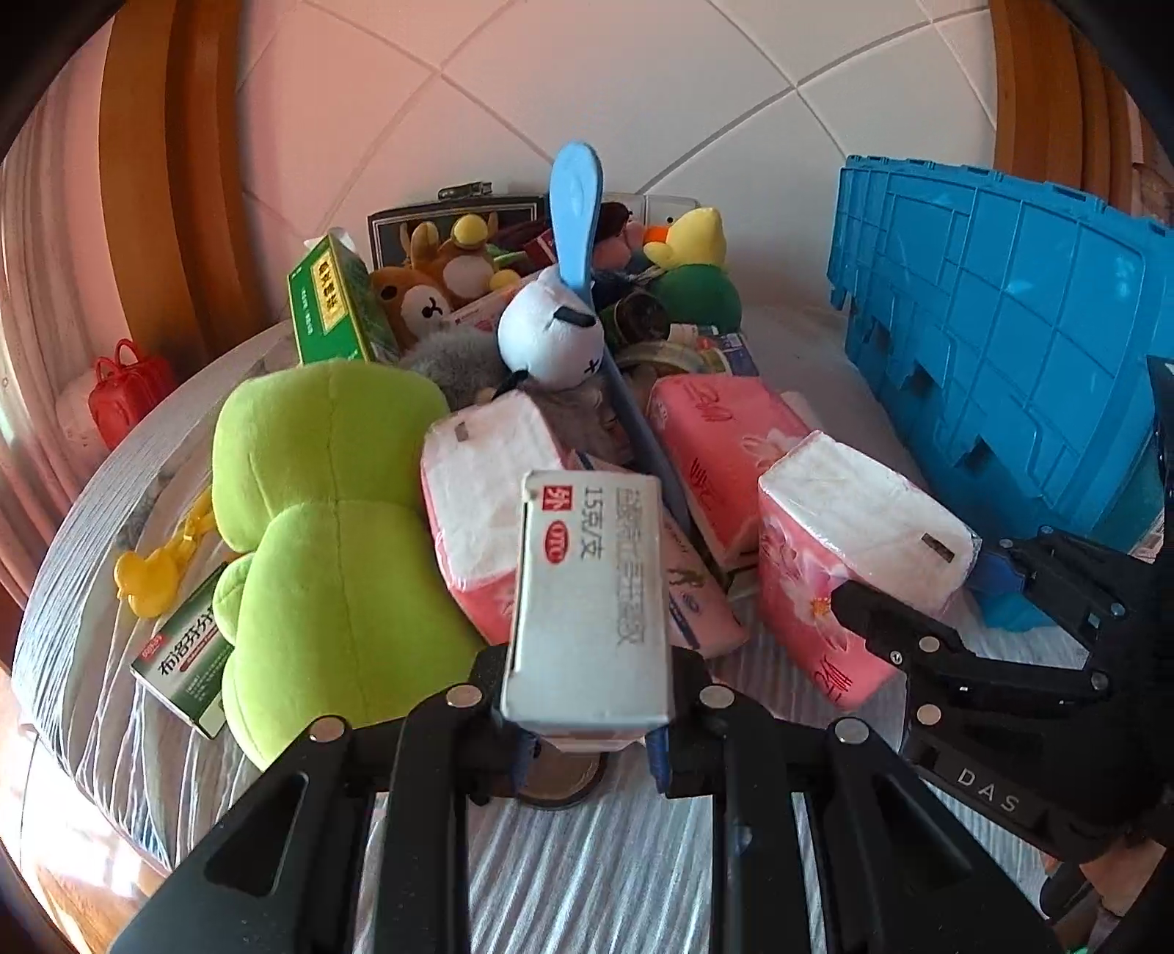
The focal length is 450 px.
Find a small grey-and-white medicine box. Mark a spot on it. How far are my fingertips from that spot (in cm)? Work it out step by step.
Where the fingertips would meet: at (583, 614), depth ≈ 13.1 cm
Small grey-and-white medicine box: at (587, 587), depth ≈ 8.3 cm
Ahead = object depth - fingertip depth = 8.3 - 13.1 = -4.8 cm
Right of the fingertips ≈ 0.1 cm
Down from the fingertips ≈ -1.8 cm
Total distance = √(ahead² + right² + down²) = √((-4.8)² + 0.1² + (-1.8)²) = 5.1 cm
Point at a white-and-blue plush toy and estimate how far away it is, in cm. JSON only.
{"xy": [551, 330], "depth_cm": 23.6}
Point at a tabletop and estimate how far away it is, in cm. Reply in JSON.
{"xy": [587, 865], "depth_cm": 15.5}
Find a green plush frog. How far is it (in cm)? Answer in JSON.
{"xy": [322, 514], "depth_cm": 14.8}
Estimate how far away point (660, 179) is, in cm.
60.7
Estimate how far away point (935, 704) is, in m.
0.086
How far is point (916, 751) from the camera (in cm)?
7.6
